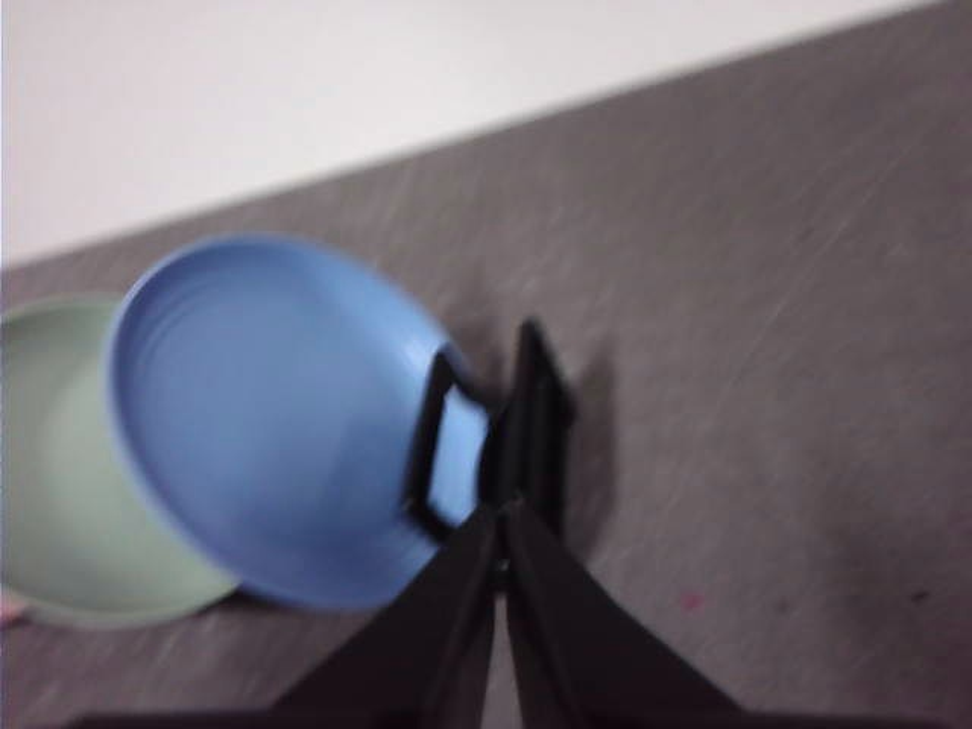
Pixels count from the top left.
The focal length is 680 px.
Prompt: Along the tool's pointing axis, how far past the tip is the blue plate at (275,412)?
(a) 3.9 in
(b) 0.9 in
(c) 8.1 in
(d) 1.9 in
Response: (c) 8.1 in

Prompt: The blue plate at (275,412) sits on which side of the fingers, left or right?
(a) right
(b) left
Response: (b) left

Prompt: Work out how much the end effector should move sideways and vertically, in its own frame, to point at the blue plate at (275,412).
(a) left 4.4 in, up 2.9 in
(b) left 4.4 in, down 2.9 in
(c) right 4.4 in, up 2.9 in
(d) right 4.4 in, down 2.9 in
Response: (b) left 4.4 in, down 2.9 in

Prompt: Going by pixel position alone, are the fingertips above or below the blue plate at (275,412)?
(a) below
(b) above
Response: (a) below

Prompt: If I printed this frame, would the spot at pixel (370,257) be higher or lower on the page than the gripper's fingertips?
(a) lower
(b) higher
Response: (b) higher

